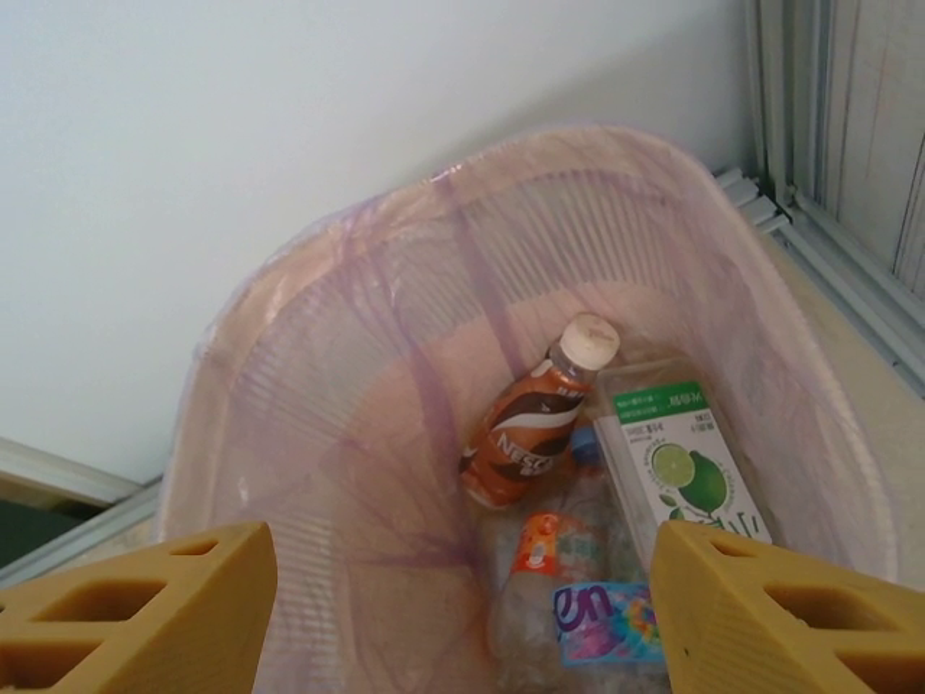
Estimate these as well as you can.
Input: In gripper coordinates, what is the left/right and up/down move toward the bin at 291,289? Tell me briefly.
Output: Go 8.9 centimetres to the left and 3.4 centimetres down.
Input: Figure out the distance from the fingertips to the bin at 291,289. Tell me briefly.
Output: Something like 22.4 centimetres.
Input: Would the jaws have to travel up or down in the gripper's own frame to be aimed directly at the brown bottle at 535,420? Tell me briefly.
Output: It's down.
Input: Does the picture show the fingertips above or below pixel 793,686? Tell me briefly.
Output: In the picture, the fingertips are above pixel 793,686.
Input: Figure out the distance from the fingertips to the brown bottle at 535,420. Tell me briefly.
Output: Something like 27.0 centimetres.
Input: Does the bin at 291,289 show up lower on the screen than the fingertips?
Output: No.
